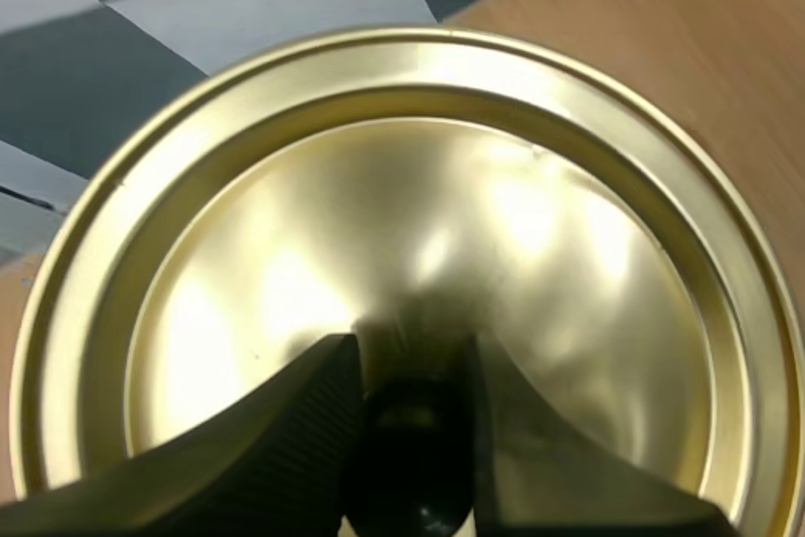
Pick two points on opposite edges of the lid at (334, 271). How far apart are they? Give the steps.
Real size ≈ 17.1 cm
Opposite edges: (55, 243), (794, 319)
Apparent size = √((794 − 55)² + (319 − 243)²) = 743 px
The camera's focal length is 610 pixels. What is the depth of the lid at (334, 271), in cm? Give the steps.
Depth = focal length × real size / apparent size = 610 × 17.1 / 743 = 14.0 cm
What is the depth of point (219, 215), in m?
0.147
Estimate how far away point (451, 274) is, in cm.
14.6
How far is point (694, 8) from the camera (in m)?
0.322
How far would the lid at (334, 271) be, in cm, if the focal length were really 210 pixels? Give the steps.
Depth = focal length × real size / apparent size = 210 × 17.1 / 743 = 4.8 cm
